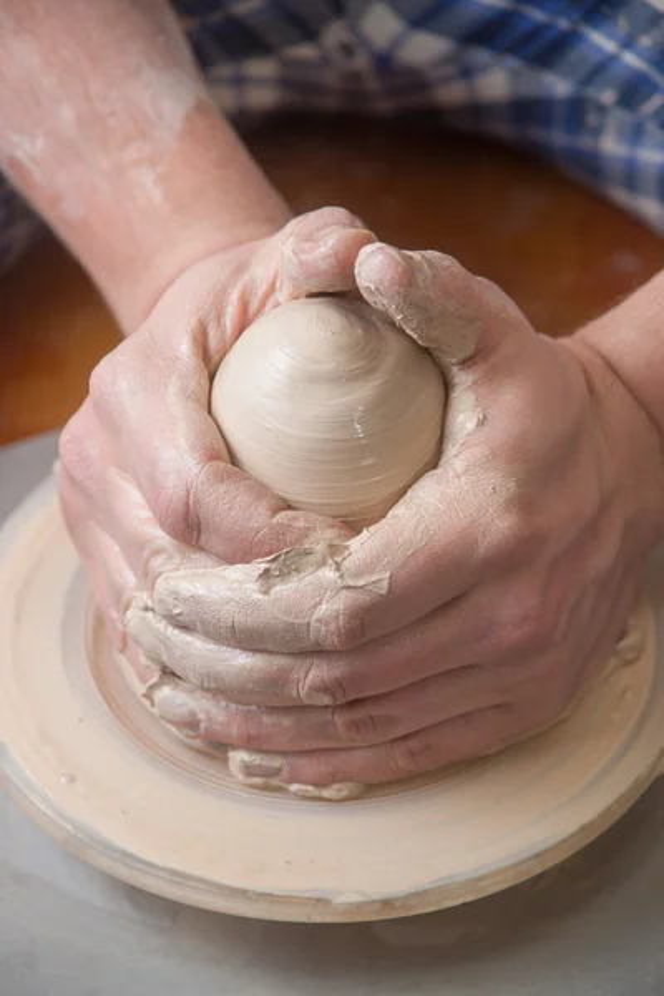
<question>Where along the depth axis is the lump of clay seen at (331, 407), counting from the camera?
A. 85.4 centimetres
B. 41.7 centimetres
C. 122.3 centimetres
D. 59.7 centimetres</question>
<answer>B</answer>
